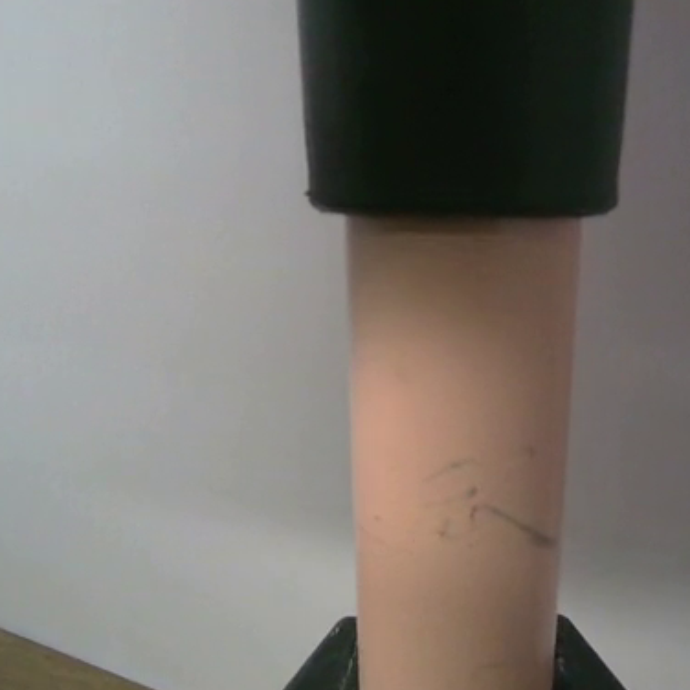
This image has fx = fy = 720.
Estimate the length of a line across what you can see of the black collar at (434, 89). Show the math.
Real span ~ 2.8 cm
Edge pixels: (303, 89), (626, 89)
Apparent span = 626 - 303 = 323 px
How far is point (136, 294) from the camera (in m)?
0.467
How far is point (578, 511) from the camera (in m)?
0.385
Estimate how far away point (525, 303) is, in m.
0.063
